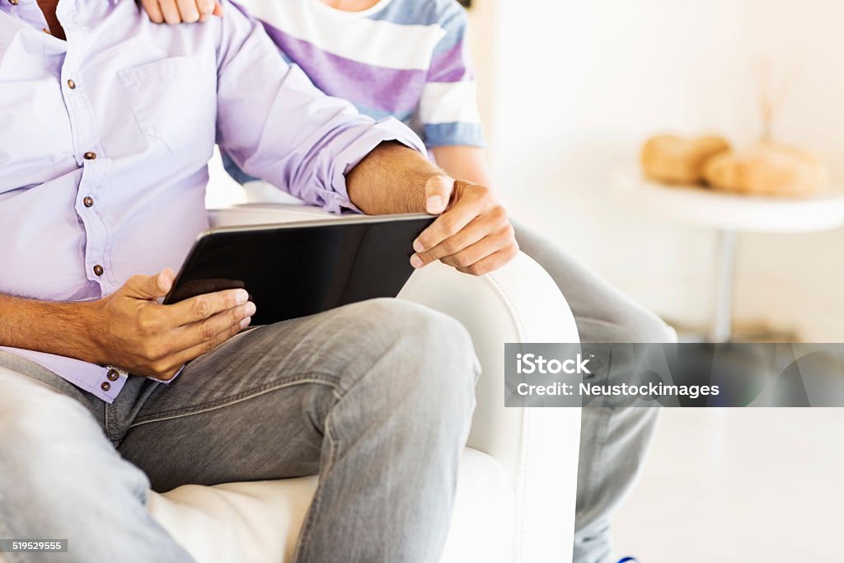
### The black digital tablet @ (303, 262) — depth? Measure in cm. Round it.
136 cm

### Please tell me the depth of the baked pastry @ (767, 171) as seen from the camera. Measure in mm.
2493 mm

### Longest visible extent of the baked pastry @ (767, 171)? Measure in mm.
217 mm

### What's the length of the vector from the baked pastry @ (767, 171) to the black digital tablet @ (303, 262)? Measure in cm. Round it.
135 cm

